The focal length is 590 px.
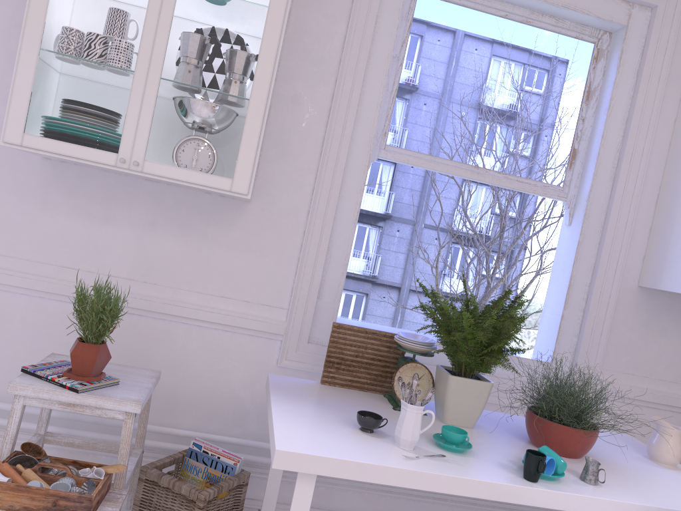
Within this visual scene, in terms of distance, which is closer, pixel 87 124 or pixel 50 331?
pixel 87 124

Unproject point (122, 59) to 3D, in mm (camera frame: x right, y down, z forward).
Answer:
(-720, -647, 1949)

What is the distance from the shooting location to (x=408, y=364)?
2112 mm

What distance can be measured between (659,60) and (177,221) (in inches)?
87.9

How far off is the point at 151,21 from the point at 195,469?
157 centimetres

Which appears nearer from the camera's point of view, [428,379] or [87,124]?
[87,124]

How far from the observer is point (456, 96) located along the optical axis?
2680 mm

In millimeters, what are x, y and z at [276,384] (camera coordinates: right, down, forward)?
(-223, 453, 2074)

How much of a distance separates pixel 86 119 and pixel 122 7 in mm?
385

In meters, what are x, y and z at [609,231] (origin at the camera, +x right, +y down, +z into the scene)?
(1.22, -0.11, 2.67)

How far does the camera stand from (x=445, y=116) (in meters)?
2.68

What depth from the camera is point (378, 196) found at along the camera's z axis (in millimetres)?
5903

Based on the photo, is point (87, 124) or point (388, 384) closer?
point (87, 124)

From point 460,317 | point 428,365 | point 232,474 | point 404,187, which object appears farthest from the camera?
point 404,187

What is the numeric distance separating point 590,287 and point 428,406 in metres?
1.05

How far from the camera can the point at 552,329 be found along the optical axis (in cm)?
275

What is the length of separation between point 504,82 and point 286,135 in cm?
106

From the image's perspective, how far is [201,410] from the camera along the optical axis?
245 cm

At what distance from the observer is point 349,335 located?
221 centimetres

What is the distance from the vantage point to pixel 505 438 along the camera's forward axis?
2.00 m

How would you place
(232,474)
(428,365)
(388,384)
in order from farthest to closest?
(428,365) > (388,384) > (232,474)

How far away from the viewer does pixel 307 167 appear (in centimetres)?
245

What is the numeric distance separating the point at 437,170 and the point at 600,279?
0.89m
